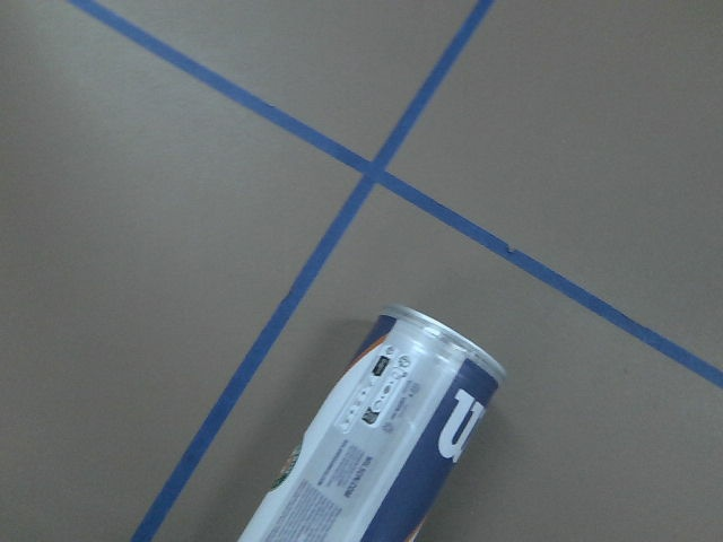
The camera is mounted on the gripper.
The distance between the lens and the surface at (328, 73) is 346 millimeters.
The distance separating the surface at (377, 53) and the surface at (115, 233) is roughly 204 millimeters.
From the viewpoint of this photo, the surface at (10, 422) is 292 millimeters away.
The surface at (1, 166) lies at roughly 317 millimeters from the camera.
